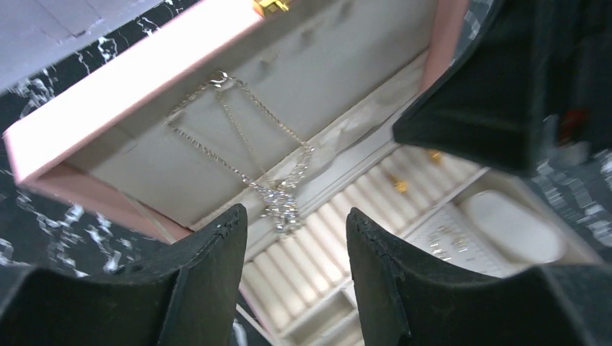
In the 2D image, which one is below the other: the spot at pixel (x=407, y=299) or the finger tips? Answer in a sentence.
In the 2D image, the spot at pixel (x=407, y=299) is below the finger tips.
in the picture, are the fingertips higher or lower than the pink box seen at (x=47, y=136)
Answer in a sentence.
The fingertips are lower in the picture.
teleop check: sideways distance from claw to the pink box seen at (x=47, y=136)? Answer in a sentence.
Laterally, the pink box seen at (x=47, y=136) lies away from the gripper tips by 8 centimetres left.
